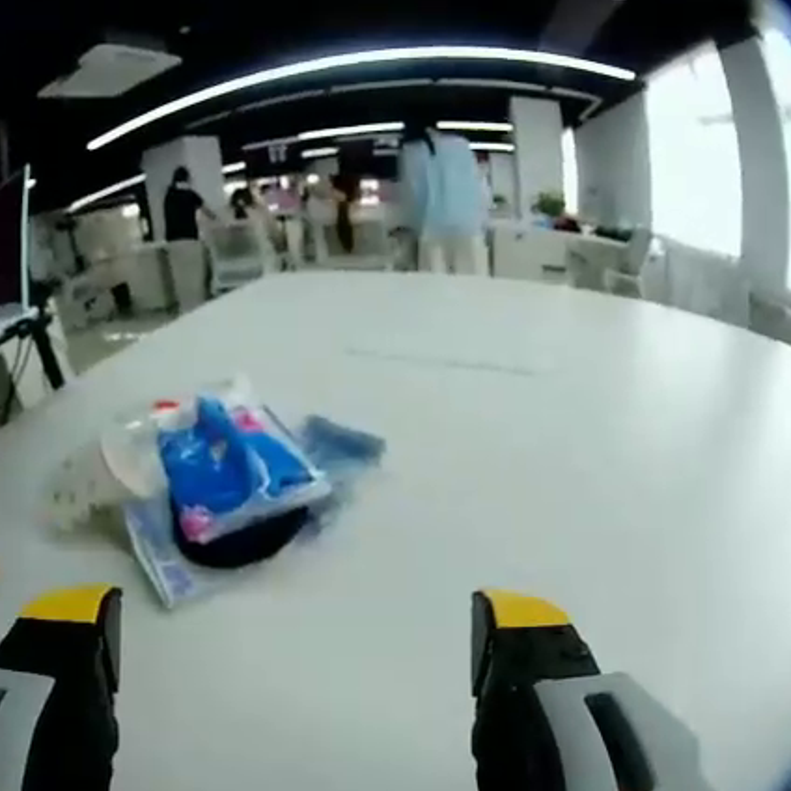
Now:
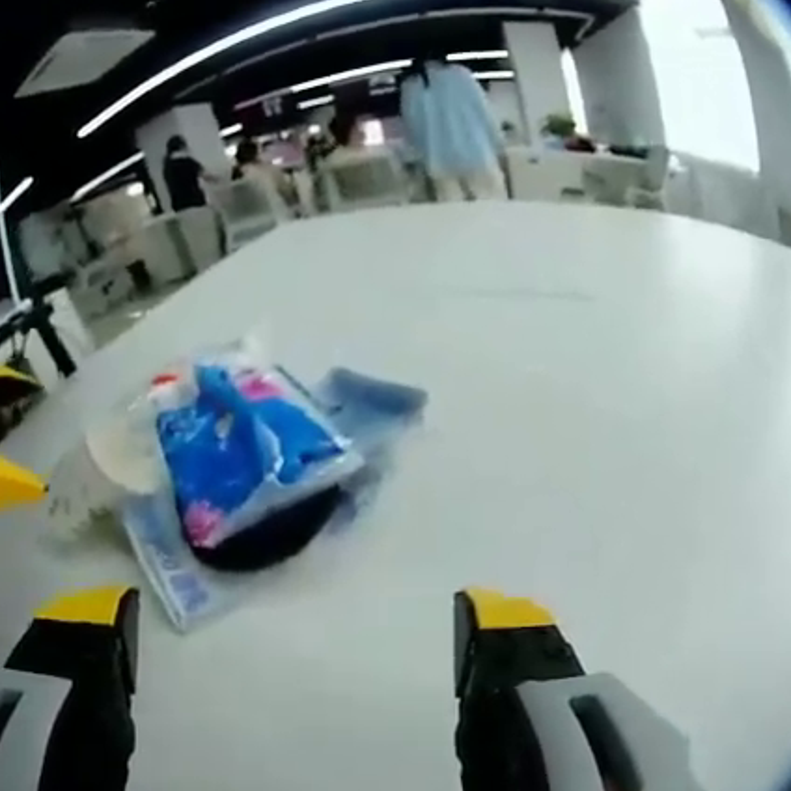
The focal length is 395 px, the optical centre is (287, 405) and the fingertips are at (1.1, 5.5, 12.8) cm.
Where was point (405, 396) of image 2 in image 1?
[369, 442]
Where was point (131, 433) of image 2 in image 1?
[135, 446]
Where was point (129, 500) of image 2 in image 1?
[129, 501]
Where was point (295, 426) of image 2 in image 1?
[277, 456]
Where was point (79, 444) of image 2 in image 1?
[89, 447]
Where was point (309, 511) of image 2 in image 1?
[282, 525]
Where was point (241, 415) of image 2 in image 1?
[233, 442]
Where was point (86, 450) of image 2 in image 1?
[100, 453]
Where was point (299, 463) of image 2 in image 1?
[279, 486]
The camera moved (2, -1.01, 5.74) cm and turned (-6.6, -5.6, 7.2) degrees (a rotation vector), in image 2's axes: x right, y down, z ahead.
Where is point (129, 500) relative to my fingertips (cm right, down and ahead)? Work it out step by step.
Match in image 1: (129, 501)
Lens distortion: small
Without the rotation = (129, 501) rotated by (6.6, 5.6, -7.2) degrees = (185, 467)
Disparity in x = 185 - 129 = 56 px
Pixels from centre = 185 - 287 = -102 px
Depth = (focal length × move right - pixels from centre × move ahead) / disparity = (395 × 2 - (-102) × 5.74) / 56 = (790 - (-585.48)) / 56 = 1375.48 / 56 = 24.6 cm
Right of the camera ≈ -10.7 cm
Down from the camera ≈ 6.5 cm
From the fingertips = (right, down, depth) - fingertips = (-10.7, 6.5, 24.6) - (1.1, 5.5, 12.8) = (-11.8, 1.0, 11.8) cm
Is that point where the fingertips would close? no
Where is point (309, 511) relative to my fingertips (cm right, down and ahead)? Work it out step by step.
Match in image 1: (282, 525)
Lens distortion: small
Without the rotation = (282, 525) rotated by (6.6, 5.6, -7.2) degrees = (332, 475)
Disparity in y = 475 - 511 = -36 px
Pixels from centre = 475 - 405 = 70 px
Depth = (focal length × move down - pixels from centre × move ahead) / disparity = (395 × (-1.01) - 70 × 5.74) / (-36) = (-398.95 - 401.8) / (-36) = -800.75 / (-36) = 22.2 cm
Right of the camera ≈ 1.3 cm
Down from the camera ≈ 6.2 cm
From the fingertips = (right, down, depth) - fingertips = (1.3, 6.2, 22.2) - (1.1, 5.5, 12.8) = (0.2, 0.7, 9.4) cm
Is that point where the fingertips would close? no
